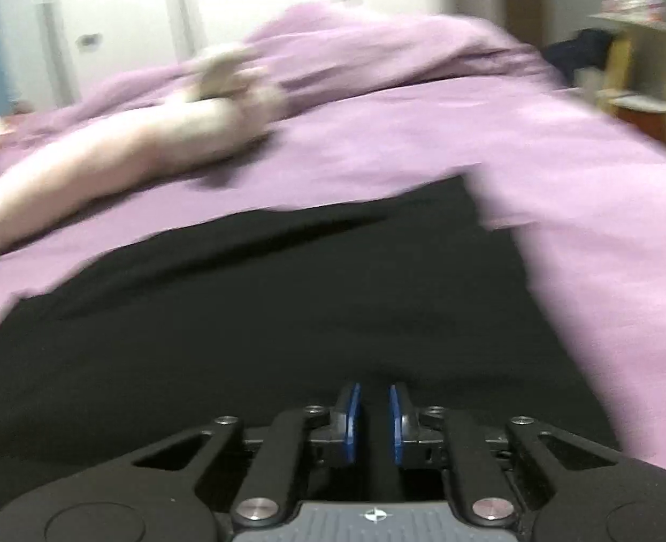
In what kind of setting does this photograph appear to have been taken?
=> It appears to have been taken indoors, over a bed in a bedroom.
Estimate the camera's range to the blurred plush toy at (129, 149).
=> Approx. 19.4 inches
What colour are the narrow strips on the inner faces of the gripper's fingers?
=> Blue
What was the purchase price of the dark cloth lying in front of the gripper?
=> The photograph does not show the price of the cloth, so it cannot be determined.
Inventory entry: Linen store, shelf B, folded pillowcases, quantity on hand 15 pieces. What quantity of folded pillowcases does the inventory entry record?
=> 15 pieces
